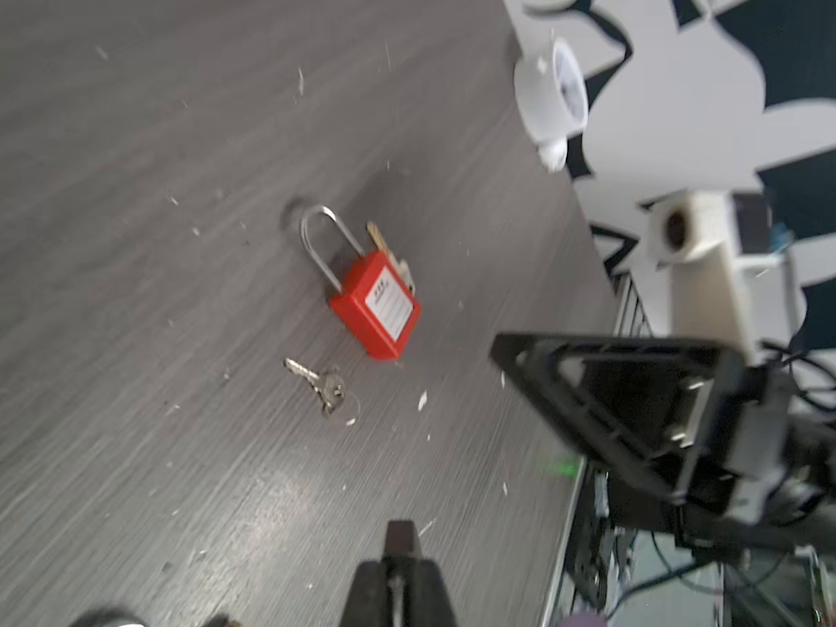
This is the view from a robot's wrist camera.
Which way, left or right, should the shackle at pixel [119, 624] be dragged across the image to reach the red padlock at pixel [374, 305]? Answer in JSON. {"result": "right"}
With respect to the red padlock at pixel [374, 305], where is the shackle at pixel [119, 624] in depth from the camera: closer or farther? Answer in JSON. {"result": "closer"}
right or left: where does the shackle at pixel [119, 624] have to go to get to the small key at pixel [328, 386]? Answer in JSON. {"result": "right"}
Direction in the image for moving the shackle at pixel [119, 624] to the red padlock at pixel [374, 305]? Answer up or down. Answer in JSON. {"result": "up"}
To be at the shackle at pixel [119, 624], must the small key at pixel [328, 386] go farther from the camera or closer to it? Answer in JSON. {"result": "closer"}
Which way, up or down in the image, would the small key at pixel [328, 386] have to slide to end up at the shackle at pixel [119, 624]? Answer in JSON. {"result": "down"}
